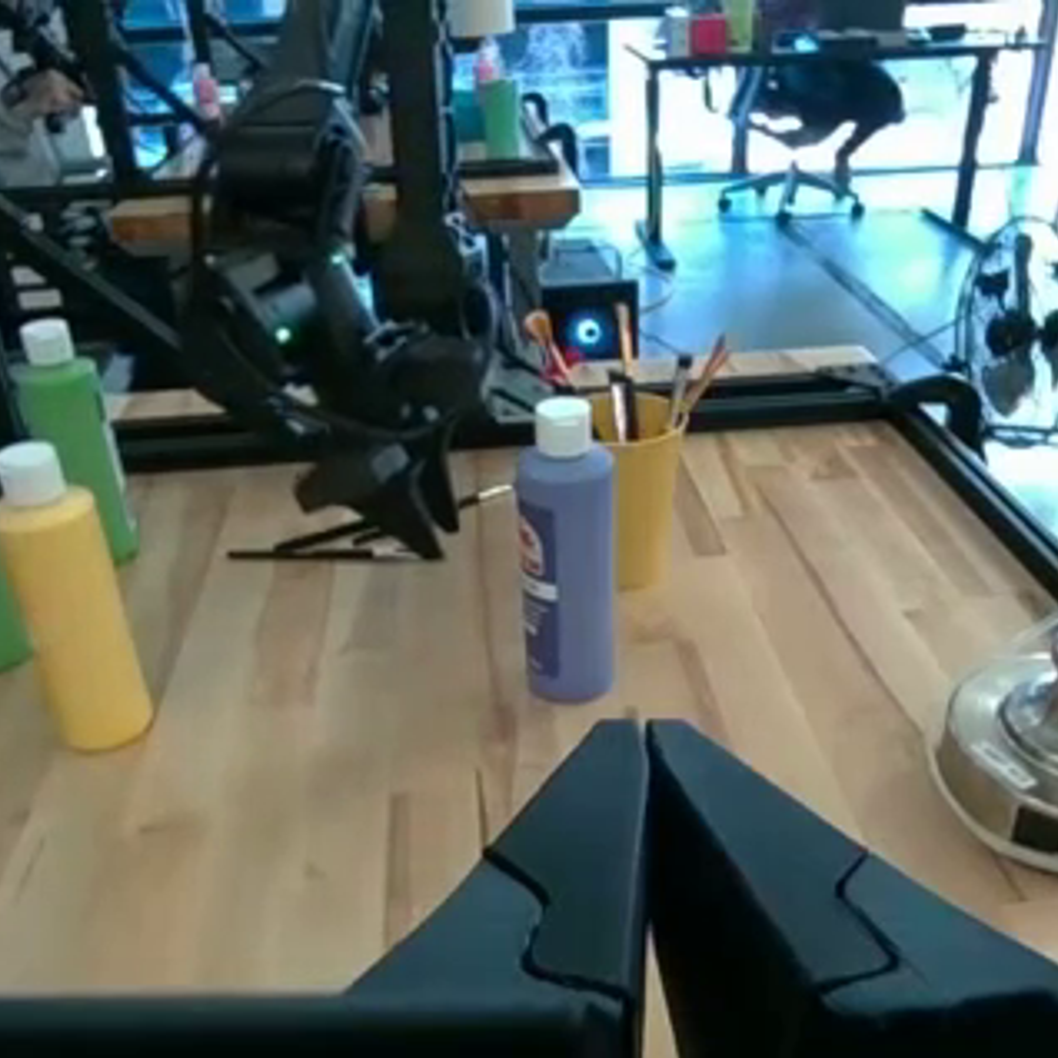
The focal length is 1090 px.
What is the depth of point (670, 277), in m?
3.898
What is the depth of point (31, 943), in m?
0.461
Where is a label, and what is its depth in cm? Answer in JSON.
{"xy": [540, 550], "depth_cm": 55.1}
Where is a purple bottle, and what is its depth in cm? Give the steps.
Position in the image: (570, 477)
Endpoints: (524, 550), (613, 550)
Size in the image = 613 - 524 = 89 px
Physical size ≈ 4.6 cm
Depth = focal length * physical size / size in the image = 1090 * 4.6 / 89 = 56.3 cm
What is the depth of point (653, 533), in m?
0.676
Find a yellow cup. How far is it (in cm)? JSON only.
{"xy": [650, 454], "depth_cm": 64.0}
